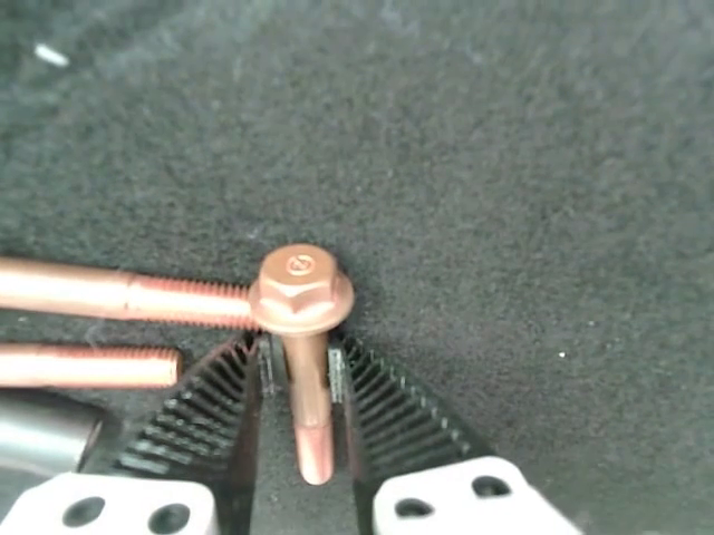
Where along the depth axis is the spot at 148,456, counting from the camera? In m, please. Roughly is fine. It's roughly 0.08 m from the lens.
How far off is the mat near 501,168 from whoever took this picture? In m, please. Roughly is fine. 0.11 m.
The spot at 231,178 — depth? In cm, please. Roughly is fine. Roughly 11 cm from the viewpoint.
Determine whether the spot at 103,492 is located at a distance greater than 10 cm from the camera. Nope
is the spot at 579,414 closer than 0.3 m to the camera Yep
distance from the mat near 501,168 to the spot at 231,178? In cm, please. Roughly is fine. ~6 cm
